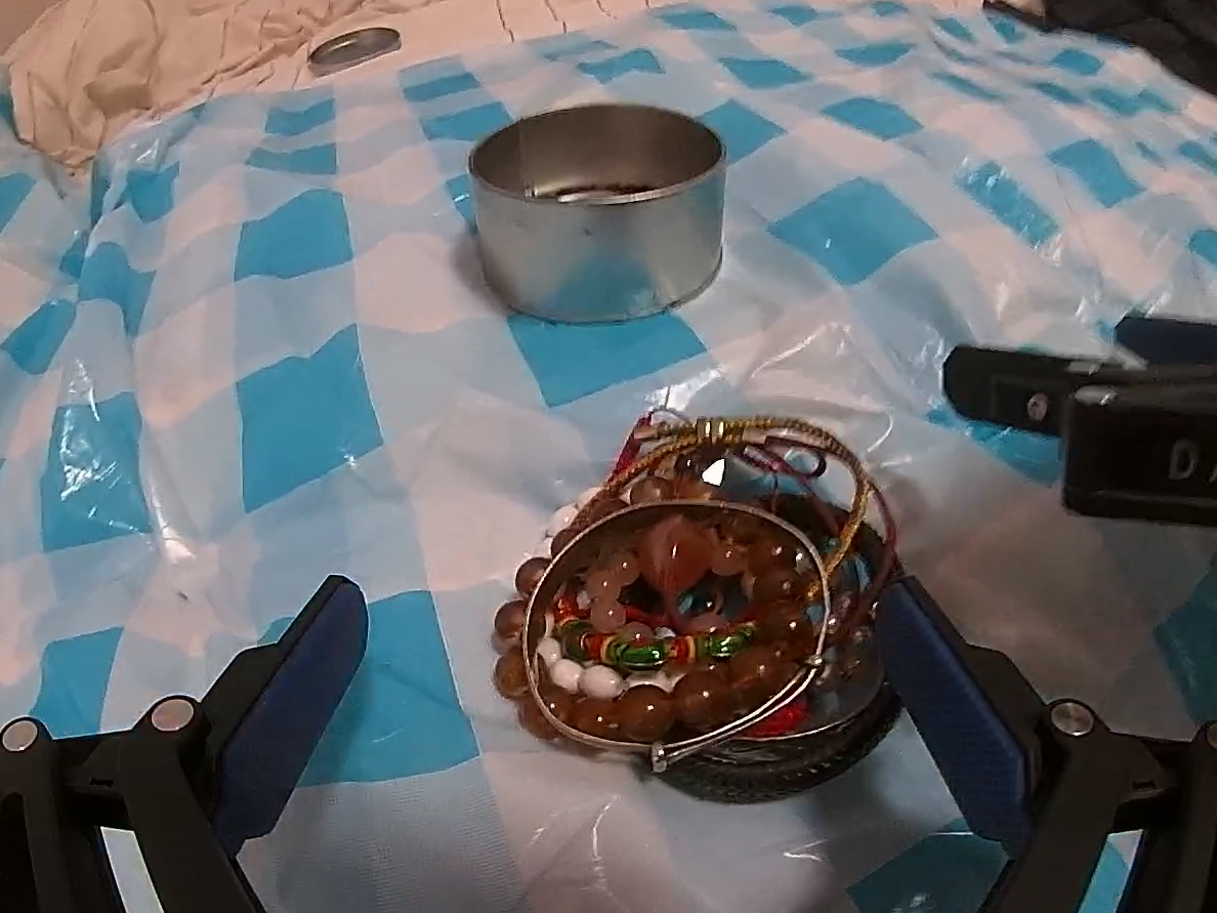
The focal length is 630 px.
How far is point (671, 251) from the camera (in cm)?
21.3
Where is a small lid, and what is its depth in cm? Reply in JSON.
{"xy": [353, 47], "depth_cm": 55.0}
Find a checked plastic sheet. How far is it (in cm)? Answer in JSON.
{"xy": [111, 375], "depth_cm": 18.9}
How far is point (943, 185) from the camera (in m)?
0.251
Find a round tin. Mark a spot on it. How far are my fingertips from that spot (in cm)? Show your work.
Where the fingertips would meet: pixel (615, 572), depth ≈ 13.1 cm
Round tin: pixel (597, 211), depth ≈ 19.4 cm
Ahead = object depth − fingertip depth = 19.4 − 13.1 = 6.3 cm
Right of the fingertips ≈ -0.6 cm
Down from the fingertips ≈ -9.7 cm
Distance = √(ahead² + right² + down²) = √(6.3² + (-0.6)² + (-9.7)²) = 11.6 cm
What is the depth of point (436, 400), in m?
0.192
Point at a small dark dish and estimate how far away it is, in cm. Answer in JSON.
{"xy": [777, 770], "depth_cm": 10.6}
